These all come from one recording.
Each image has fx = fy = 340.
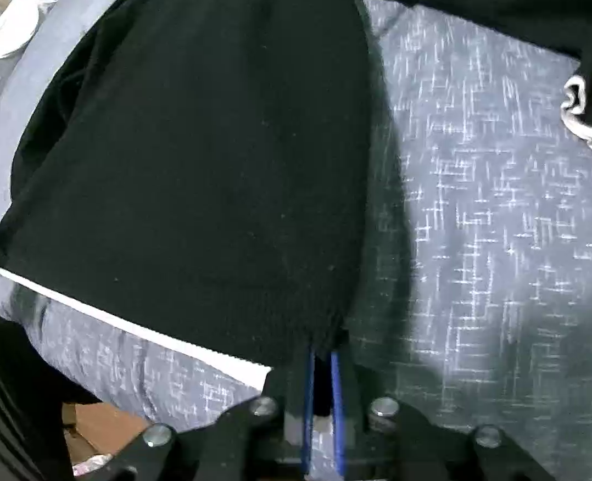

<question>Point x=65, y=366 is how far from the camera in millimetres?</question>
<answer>280 mm</answer>
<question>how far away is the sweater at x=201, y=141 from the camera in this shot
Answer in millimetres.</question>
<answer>222 mm</answer>
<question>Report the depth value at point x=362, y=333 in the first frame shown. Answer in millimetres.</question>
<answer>172 mm</answer>
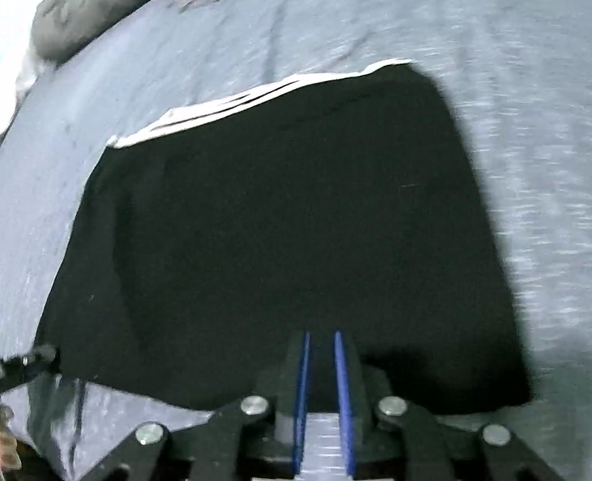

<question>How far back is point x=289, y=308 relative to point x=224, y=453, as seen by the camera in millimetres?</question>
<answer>167 mm</answer>
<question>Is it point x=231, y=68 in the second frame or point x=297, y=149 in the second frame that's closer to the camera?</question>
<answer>Point x=297, y=149 in the second frame</answer>
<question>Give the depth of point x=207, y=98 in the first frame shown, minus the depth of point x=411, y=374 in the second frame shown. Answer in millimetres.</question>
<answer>55 mm</answer>
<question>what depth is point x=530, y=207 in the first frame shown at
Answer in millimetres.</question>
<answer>151 mm</answer>
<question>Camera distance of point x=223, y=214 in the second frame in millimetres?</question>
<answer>288 mm</answer>
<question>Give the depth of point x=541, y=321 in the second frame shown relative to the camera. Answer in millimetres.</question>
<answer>165 mm</answer>
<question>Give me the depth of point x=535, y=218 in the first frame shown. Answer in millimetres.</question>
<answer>148 mm</answer>
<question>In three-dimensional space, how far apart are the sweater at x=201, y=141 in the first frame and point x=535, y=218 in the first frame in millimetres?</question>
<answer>214 mm</answer>
